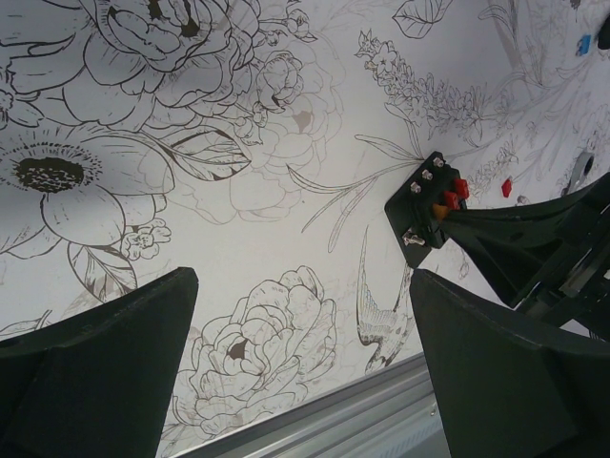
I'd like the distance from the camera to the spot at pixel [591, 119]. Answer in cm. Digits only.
50.1
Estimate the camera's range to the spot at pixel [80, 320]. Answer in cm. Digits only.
9.1
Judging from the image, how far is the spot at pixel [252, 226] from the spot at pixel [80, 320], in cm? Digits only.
13.6
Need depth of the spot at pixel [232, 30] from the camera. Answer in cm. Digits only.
17.7
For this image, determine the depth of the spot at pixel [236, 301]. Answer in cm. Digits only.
23.6
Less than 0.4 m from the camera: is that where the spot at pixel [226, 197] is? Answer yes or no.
yes
